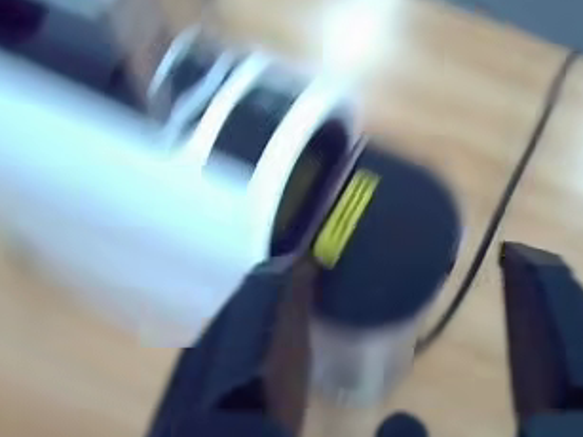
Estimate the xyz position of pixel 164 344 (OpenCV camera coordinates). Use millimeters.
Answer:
(-90, 91, 420)

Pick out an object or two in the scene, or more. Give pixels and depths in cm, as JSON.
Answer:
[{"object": "machine", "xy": [99, 189], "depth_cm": 26.0}]

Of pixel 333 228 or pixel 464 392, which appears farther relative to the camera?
pixel 464 392

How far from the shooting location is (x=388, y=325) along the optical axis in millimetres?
244

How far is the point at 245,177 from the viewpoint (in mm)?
231

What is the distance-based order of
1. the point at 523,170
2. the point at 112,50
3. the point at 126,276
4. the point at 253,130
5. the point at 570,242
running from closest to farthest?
the point at 253,130
the point at 112,50
the point at 126,276
the point at 570,242
the point at 523,170

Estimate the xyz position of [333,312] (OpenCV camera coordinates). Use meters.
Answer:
(0.018, 0.042, 0.249)

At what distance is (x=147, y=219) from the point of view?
0.841 feet

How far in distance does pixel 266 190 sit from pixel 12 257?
0.323m

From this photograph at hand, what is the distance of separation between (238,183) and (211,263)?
43mm

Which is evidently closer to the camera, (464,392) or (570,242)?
(464,392)

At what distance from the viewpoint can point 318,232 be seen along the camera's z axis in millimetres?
273

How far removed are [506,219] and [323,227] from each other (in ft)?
0.799

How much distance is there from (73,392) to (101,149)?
236 mm

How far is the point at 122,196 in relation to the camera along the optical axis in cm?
25.6

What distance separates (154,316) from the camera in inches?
14.04

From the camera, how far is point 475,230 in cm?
45.2

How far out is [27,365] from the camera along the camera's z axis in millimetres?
431
